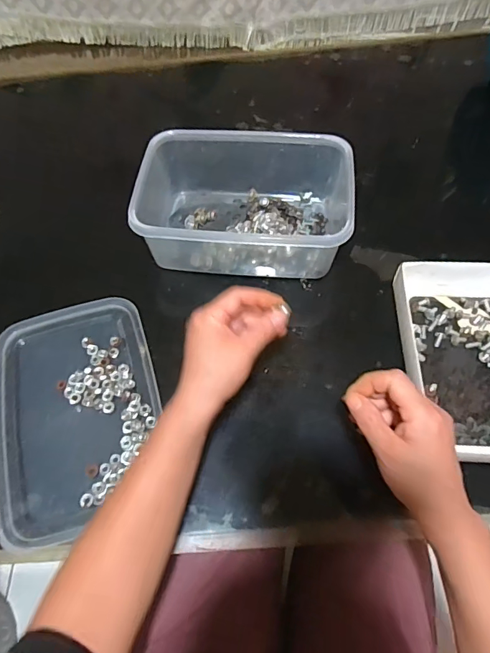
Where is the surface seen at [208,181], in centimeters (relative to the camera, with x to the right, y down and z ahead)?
(-5.1, -19.8, 60.9)

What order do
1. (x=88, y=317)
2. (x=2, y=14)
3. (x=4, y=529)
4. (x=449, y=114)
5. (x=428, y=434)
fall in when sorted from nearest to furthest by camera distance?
1. (x=428, y=434)
2. (x=4, y=529)
3. (x=88, y=317)
4. (x=449, y=114)
5. (x=2, y=14)

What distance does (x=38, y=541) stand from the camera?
40.7 centimetres

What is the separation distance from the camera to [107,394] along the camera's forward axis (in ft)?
1.53

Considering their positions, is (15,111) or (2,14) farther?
(2,14)

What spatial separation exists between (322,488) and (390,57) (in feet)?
2.27

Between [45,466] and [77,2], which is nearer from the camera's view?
[45,466]

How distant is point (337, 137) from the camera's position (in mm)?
527

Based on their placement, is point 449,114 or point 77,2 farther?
point 77,2

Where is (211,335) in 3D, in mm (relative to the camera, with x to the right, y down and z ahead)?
(-29, 8, 377)

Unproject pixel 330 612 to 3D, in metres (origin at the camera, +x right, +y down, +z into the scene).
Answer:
(0.086, 0.288, 0.466)

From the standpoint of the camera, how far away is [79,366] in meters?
0.48

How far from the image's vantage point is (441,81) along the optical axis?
74.5cm

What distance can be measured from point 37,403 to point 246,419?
8.60 inches

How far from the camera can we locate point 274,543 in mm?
415

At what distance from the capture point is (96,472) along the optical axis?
16.98 inches

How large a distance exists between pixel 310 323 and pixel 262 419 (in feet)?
0.41

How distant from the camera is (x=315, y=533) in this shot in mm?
415

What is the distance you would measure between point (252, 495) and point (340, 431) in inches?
4.15

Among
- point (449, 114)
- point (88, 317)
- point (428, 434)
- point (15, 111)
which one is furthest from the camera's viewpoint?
point (449, 114)

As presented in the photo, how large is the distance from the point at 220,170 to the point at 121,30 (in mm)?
745

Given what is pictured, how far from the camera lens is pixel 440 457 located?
33.3 centimetres

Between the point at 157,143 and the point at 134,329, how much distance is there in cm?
22.6
